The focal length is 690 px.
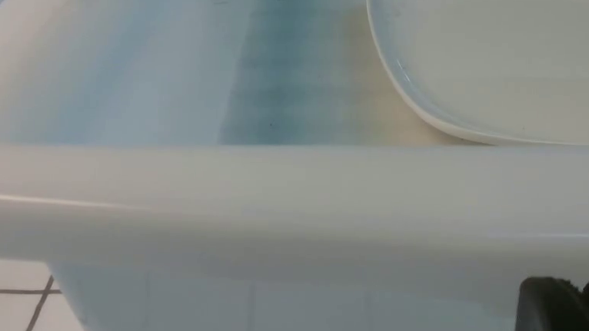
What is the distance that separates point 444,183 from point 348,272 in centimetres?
2.3

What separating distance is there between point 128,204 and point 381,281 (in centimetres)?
4.8

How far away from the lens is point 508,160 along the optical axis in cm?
12.4

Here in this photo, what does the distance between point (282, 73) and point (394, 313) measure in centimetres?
32.3

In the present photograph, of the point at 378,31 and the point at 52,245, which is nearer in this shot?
the point at 52,245

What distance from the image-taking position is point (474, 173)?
0.400 feet

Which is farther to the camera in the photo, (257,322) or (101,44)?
(101,44)

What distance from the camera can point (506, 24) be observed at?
466 millimetres

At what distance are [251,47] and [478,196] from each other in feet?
1.260

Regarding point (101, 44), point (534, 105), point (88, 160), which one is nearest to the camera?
point (88, 160)

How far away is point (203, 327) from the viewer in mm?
170

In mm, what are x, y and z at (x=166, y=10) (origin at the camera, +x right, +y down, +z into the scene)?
(-56, -68, 303)

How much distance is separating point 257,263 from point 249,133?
284mm

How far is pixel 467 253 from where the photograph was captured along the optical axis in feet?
0.367

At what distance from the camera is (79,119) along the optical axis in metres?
0.200

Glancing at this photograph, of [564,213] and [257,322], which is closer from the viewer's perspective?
[564,213]

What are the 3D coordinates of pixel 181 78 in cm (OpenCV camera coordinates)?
(-5.2, -4.0, 32.0)

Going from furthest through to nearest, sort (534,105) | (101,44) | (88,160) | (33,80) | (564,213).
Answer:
(534,105), (101,44), (33,80), (88,160), (564,213)

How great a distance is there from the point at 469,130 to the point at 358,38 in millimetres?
172

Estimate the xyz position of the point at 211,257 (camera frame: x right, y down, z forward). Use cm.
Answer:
(-1.5, 1.7, 12.8)

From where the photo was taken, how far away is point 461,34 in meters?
0.457

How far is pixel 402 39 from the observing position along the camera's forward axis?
45.0 cm

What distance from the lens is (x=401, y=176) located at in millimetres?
123
